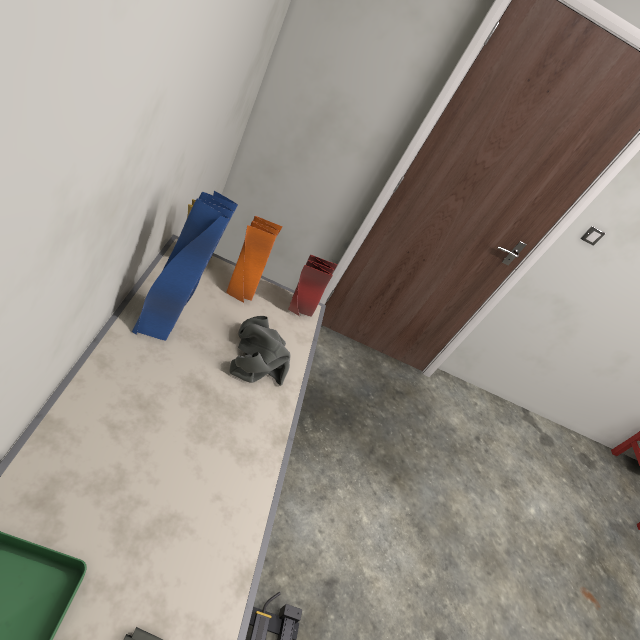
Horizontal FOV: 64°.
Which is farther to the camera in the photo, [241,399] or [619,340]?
[619,340]

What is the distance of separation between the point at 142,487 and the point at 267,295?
34.67 inches

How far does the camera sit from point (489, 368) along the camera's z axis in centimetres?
334.3

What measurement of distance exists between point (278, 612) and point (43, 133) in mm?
1870

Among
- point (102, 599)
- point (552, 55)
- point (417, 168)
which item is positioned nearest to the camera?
point (102, 599)

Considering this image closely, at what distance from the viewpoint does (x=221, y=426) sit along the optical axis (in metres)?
1.452

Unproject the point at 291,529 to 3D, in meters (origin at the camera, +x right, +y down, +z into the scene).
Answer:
(-0.123, 0.906, 2.198)

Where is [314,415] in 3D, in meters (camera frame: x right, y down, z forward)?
(-0.029, 0.504, 2.684)

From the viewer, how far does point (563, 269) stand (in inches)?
110.50

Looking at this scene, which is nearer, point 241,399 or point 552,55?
point 241,399

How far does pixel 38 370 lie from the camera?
1131mm

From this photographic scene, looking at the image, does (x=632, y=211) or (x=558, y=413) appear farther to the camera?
(x=558, y=413)

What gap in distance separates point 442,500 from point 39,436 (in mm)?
2060

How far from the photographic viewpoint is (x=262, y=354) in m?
1.590

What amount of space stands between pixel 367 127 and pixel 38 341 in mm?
1925

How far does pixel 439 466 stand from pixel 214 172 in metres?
1.934

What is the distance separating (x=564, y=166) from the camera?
2356 millimetres

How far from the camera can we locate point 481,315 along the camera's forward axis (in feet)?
9.638

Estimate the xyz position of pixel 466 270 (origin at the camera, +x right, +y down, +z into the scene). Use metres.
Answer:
(0.802, -0.271, 2.784)

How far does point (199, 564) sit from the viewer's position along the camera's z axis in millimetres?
1177

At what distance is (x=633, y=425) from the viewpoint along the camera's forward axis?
346.4 cm

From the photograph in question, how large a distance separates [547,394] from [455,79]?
85.72 inches

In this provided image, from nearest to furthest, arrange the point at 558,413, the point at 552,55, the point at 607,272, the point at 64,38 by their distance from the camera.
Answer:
the point at 64,38 → the point at 552,55 → the point at 607,272 → the point at 558,413
